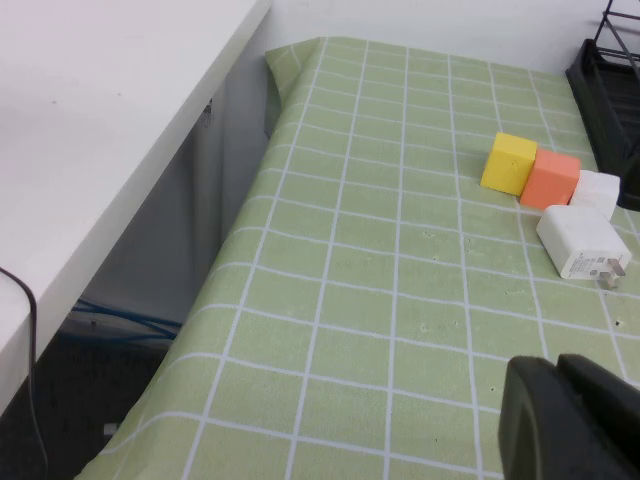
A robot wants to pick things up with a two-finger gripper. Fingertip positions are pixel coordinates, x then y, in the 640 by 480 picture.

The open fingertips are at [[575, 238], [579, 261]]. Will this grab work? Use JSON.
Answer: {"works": false, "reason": "too_narrow"}

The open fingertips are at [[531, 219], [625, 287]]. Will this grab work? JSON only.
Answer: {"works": true}

